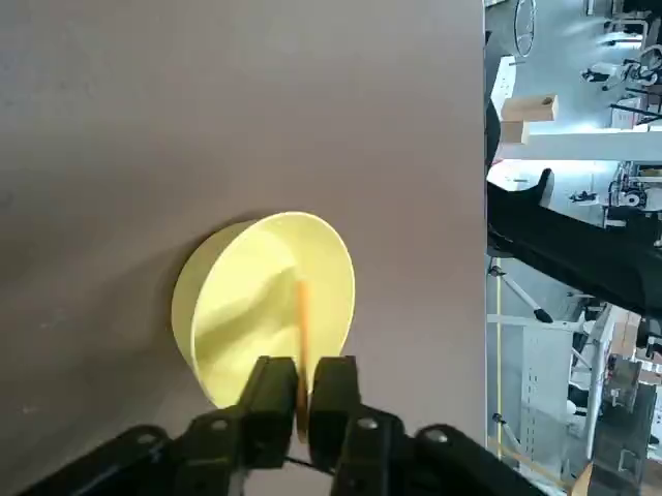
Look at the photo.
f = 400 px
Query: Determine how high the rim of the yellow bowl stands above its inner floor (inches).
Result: 1.7 inches
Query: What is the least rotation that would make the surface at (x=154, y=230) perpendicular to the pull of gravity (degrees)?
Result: 0°
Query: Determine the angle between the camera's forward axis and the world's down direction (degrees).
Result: 49°
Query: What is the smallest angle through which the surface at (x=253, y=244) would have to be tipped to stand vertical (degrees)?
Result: 83°
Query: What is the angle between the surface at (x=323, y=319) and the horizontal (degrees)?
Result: 66°
